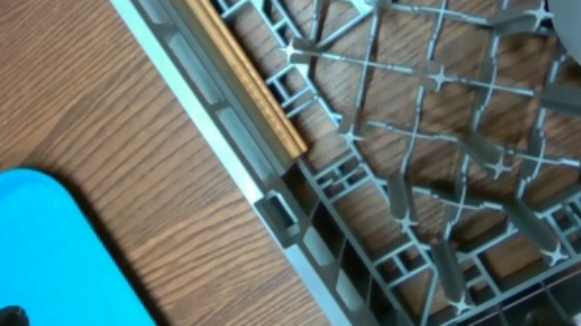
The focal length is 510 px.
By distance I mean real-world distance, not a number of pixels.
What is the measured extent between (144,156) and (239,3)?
13.5 cm

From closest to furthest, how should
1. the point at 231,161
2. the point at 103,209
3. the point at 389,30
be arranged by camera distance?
the point at 231,161, the point at 389,30, the point at 103,209

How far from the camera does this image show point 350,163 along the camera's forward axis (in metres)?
0.356

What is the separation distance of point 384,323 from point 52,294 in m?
0.275

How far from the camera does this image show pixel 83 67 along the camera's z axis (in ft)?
1.230

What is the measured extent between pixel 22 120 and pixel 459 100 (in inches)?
12.93

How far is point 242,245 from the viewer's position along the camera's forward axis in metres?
0.383

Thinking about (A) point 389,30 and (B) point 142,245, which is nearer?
(A) point 389,30

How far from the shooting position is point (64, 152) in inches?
15.42

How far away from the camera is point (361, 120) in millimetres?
349

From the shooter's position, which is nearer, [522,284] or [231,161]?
[231,161]

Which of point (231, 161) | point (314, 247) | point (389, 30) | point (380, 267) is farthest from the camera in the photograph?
point (380, 267)

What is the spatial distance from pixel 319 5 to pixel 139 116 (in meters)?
0.154

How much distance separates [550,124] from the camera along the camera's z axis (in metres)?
0.329

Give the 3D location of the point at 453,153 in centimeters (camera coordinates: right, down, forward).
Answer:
(10.9, -0.6, 34.3)

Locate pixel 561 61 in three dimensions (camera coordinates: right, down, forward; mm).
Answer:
(168, -63, 318)

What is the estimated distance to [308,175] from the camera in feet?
1.173

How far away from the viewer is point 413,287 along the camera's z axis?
36.5 centimetres

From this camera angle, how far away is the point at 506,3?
317 millimetres

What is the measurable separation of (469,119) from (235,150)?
0.545ft

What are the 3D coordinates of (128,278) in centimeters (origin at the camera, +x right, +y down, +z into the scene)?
(-13.0, 9.3, 40.5)

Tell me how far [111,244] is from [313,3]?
242 millimetres

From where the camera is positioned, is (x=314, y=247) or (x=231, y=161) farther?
(x=314, y=247)
